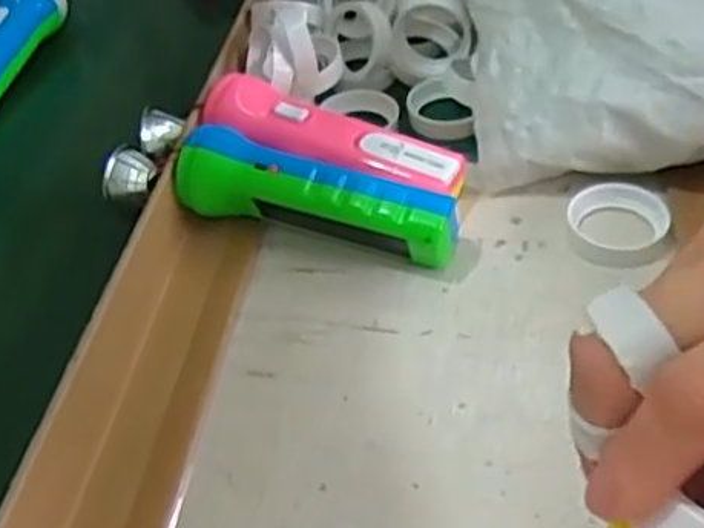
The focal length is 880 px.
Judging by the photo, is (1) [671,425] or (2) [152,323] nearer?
(1) [671,425]

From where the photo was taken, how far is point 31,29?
70.6cm

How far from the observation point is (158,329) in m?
0.434

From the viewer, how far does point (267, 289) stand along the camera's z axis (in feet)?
1.586

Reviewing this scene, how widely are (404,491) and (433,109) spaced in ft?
0.976

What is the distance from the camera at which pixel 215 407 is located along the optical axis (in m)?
0.423

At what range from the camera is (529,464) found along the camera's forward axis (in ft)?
1.272

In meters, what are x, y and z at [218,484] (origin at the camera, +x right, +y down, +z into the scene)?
(-0.059, 0.098, 0.393)

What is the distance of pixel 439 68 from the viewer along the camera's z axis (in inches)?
24.16

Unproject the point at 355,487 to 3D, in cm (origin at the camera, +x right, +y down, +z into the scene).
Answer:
(0.1, 9.8, 38.8)

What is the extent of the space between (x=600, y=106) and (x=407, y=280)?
0.467ft

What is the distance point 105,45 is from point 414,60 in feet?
2.334

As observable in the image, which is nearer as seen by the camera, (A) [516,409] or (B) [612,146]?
(A) [516,409]

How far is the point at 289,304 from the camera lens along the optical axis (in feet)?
1.551

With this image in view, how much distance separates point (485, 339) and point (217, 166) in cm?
17.7

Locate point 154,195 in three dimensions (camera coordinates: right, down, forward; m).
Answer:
(-0.110, -0.038, 0.491)

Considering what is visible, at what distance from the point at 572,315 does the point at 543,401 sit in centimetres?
5.6

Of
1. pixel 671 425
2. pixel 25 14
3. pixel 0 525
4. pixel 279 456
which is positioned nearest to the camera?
pixel 671 425

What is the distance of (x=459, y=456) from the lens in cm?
39.6

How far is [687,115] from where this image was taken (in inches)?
18.35

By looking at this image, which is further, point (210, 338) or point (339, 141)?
point (339, 141)

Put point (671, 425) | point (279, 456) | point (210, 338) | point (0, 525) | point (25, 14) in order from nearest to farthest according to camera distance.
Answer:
point (671, 425) < point (0, 525) < point (279, 456) < point (210, 338) < point (25, 14)
